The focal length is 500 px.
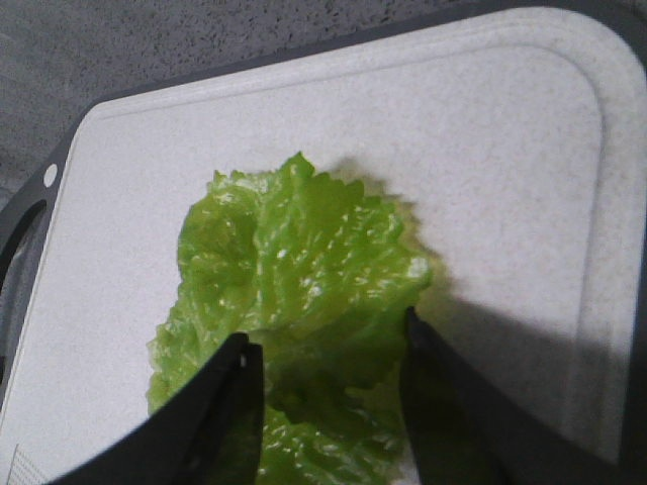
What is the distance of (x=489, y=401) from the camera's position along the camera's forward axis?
80 mm

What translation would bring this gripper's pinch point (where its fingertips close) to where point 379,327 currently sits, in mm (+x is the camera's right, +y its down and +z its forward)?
(12, -8, 8)

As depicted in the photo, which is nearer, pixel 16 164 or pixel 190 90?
pixel 190 90

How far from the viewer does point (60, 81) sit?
351mm

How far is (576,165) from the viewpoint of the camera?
0.116m

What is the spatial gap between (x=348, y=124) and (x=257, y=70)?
60 millimetres

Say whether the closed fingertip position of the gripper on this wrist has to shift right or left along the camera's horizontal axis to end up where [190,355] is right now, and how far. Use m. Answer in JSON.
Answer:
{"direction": "left", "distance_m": 0.045}

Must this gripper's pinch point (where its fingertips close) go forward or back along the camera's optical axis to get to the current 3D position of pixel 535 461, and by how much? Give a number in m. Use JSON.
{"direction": "back", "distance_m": 0.053}

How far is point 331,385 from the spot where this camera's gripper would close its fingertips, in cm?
0.9

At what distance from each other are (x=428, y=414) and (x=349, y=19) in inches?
5.69

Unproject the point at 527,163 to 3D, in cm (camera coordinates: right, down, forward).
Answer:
(5.1, -1.7, 12.4)

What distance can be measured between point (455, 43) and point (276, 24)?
0.093 m

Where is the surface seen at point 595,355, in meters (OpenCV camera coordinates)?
(0.058, 0.026, 0.105)

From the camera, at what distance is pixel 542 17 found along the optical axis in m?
0.130

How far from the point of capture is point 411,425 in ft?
0.353

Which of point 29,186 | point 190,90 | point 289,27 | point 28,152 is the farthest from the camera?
point 28,152

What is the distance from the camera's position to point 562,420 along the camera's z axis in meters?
0.106

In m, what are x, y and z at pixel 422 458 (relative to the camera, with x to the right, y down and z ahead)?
(0.020, 0.045, 0.100)

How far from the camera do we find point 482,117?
0.134 meters

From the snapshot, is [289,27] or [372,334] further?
[289,27]

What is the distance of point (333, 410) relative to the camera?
4.84 inches

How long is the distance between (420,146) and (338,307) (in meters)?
0.053

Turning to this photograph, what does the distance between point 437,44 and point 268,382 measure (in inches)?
4.24

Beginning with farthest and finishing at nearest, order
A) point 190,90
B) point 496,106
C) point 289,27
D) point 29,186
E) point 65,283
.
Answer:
point 29,186 > point 65,283 > point 190,90 > point 289,27 > point 496,106

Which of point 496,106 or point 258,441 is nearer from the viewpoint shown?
point 258,441

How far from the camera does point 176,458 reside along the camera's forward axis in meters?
0.067
